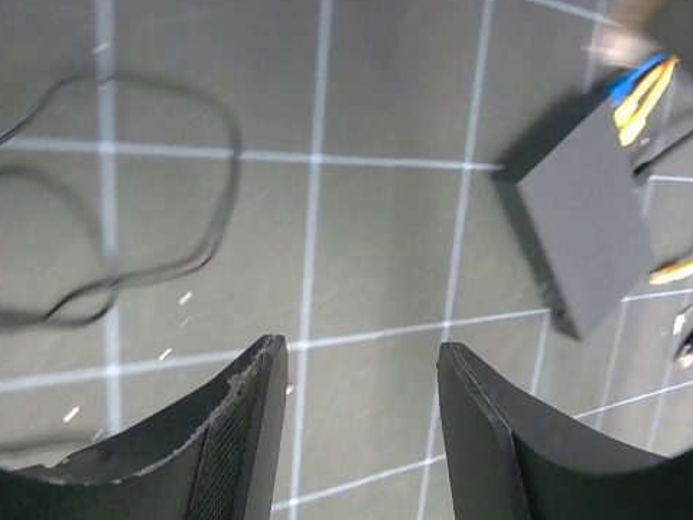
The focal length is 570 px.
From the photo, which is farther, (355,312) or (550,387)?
(550,387)

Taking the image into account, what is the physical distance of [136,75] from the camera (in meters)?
0.259

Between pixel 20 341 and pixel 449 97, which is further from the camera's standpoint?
pixel 449 97

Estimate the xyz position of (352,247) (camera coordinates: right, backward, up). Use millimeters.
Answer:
(4, -337, 7)

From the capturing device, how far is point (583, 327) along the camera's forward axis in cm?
42.8

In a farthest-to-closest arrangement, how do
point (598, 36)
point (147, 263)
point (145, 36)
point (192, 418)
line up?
point (598, 36) → point (147, 263) → point (145, 36) → point (192, 418)

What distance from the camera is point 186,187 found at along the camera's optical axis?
0.281 metres

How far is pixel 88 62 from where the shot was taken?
24.9 cm

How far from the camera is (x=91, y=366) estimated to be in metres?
0.278

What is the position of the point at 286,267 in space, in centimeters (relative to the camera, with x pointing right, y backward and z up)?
(-3.3, -31.8, -0.5)

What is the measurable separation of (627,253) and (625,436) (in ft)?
0.749

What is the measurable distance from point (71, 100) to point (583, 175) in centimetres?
31.4

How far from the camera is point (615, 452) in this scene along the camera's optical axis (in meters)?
0.071

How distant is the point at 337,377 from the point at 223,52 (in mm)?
196

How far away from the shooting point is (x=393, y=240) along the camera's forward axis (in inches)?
13.78

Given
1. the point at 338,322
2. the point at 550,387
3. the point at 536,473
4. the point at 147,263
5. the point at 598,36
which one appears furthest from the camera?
the point at 550,387

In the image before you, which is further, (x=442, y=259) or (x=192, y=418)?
(x=442, y=259)

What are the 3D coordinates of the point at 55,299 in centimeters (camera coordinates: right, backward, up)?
(-13.3, -26.3, -1.8)

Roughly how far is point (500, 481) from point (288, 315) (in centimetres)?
25.2

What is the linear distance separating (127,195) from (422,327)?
0.202 metres

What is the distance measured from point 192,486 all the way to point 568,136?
1.175ft

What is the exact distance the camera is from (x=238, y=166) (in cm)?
29.2

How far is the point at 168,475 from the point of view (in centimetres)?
6.4
